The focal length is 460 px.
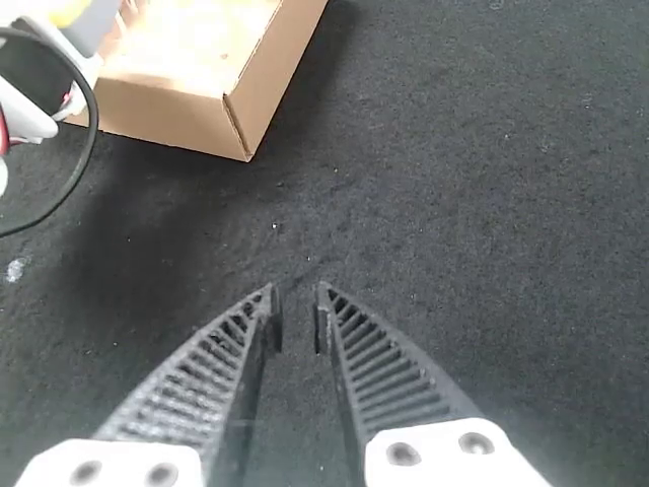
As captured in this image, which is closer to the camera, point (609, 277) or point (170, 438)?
point (170, 438)

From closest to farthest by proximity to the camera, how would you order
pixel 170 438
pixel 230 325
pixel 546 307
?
1. pixel 170 438
2. pixel 230 325
3. pixel 546 307

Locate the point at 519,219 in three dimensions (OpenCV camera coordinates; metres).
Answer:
(0.093, -0.012, 0.229)

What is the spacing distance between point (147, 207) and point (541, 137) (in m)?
0.223

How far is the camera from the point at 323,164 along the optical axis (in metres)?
0.261

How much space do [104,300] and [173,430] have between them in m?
0.171

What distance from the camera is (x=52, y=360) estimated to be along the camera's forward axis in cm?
22.4

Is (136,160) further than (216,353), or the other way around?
(136,160)

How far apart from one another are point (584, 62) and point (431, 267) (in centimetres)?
16.5

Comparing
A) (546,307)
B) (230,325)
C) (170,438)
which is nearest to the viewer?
(170,438)

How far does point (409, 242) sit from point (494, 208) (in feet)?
0.155

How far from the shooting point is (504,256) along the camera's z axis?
0.725ft

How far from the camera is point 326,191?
0.252 meters

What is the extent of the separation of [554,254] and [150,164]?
230mm

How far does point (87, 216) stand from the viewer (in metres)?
0.268

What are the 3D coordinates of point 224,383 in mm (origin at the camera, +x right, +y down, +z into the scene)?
(-24, 31, 101)

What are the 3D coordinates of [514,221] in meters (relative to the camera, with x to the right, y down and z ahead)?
(0.091, -0.011, 0.229)

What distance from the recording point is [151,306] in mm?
232

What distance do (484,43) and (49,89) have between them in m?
0.246

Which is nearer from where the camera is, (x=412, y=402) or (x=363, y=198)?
(x=412, y=402)

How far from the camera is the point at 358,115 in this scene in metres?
0.275

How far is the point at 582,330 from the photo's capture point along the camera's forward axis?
0.200 meters

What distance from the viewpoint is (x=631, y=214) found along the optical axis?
0.731 ft
